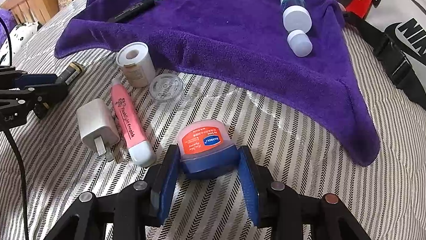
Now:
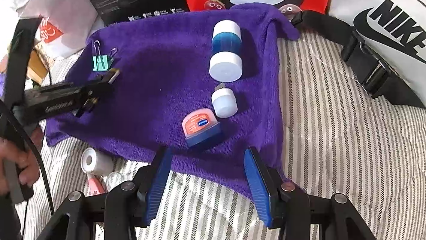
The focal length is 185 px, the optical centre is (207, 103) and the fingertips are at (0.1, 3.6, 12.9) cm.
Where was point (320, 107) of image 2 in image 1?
[363, 77]
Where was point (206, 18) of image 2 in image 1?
out of view
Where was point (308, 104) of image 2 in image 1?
[355, 72]
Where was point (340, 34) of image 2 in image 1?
[374, 37]
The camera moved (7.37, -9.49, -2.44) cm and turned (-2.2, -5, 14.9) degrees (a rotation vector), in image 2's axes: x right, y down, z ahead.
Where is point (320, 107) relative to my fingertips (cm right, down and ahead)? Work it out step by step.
Same point in image 1: (363, 77)
Lens distortion: too large to triangulate
Estimated depth: about 17.6 cm
Right of the camera: about 12.3 cm
Down from the camera: about 0.4 cm
Offset = (right, down, depth) - fingertips = (12.3, 0.4, 17.6) - (0.1, 3.6, 12.9) = (12.2, -3.2, 4.7) cm
Between the fingers? no
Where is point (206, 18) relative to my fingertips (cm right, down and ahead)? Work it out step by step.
Same point in image 1: out of view, so can't triangulate
Estimated depth: about 24.4 cm
Right of the camera: about -0.2 cm
Down from the camera: about -12.2 cm
Offset = (right, down, depth) - fingertips = (-0.2, -12.2, 24.4) - (0.1, 3.6, 12.9) = (-0.3, -15.8, 11.5) cm
Between the fingers? no
